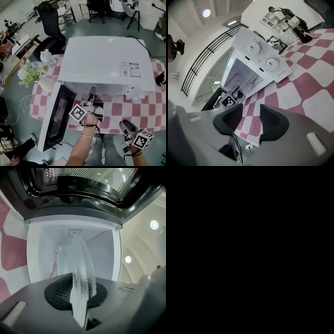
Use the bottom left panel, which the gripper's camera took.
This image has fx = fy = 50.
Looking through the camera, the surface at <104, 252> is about fifteen centimetres away.
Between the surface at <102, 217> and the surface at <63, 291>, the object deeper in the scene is the surface at <102, 217>.
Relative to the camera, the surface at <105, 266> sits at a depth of fourteen centimetres.
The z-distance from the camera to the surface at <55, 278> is seven centimetres.
